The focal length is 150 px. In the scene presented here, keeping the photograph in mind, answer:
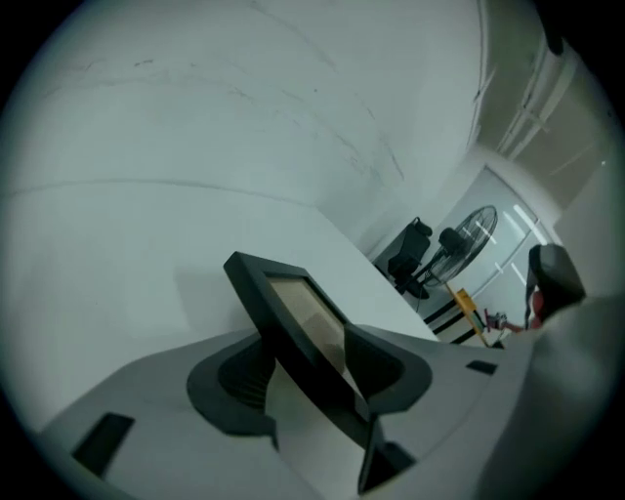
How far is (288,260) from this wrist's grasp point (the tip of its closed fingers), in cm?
12.9

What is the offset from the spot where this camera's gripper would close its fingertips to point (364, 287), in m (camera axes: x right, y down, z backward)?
(0.094, 0.019, -0.164)

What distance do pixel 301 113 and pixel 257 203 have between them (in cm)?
20.3

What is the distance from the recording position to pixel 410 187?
2.795 feet

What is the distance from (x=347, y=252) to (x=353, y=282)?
9.3 cm

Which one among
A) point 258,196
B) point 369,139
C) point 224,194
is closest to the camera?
point 224,194

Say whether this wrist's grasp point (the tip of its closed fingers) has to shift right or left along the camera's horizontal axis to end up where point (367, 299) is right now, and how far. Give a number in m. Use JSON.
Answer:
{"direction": "right", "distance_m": 0.092}

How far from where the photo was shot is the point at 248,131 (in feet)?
0.668

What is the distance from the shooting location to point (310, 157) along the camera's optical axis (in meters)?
0.317

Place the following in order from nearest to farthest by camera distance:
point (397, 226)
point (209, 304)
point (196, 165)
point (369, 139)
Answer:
point (209, 304), point (196, 165), point (369, 139), point (397, 226)

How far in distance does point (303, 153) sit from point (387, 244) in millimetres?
1874

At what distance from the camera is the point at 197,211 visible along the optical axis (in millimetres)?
184

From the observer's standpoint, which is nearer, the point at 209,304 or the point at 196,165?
the point at 209,304

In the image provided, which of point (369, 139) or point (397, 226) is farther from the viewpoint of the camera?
point (397, 226)

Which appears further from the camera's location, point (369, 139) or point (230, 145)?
point (369, 139)

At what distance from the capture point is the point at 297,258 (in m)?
0.238

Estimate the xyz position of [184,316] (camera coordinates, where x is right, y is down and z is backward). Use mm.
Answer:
(-111, 58, -97)

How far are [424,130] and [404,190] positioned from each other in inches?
16.37

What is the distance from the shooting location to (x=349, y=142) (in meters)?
0.338

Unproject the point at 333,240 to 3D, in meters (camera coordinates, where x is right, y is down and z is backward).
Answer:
(0.050, -0.024, -0.349)

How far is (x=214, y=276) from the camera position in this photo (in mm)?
140

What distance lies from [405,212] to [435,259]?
519 mm

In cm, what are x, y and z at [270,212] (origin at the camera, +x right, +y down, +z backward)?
(-8.7, -8.0, -29.6)

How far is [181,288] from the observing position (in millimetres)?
110

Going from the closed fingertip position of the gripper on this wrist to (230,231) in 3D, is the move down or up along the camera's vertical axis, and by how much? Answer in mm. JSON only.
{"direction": "up", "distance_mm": 81}

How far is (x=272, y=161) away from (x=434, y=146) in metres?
0.979

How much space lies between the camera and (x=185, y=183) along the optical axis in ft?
0.652
